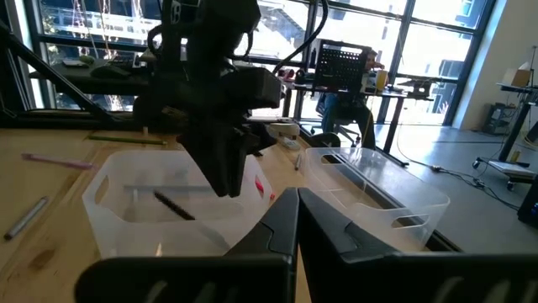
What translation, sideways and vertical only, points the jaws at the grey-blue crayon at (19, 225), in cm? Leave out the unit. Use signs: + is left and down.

31.5, 13.9

